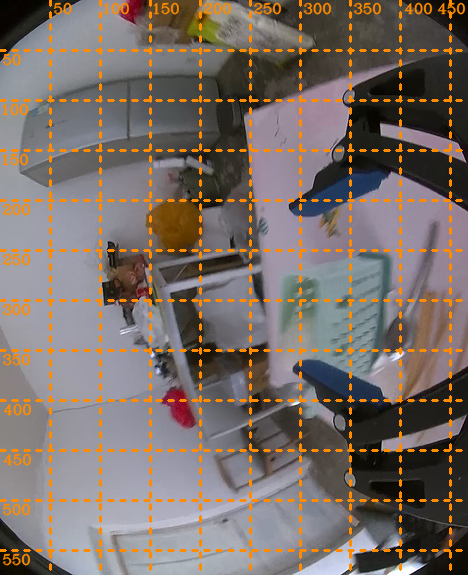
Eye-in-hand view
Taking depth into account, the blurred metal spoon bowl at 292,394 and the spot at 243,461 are 1.8m apart.
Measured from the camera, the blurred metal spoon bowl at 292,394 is 0.3m away.
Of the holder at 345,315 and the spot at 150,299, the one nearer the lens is the holder at 345,315.
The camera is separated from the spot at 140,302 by 0.9m.
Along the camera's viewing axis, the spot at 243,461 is 1.5m out.
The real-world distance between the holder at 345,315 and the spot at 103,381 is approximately 2.7m.
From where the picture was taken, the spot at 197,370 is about 1.9m away.
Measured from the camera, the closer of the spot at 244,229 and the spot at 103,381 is the spot at 244,229.
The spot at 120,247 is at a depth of 1.8m.
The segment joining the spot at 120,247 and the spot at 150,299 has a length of 1.1m.
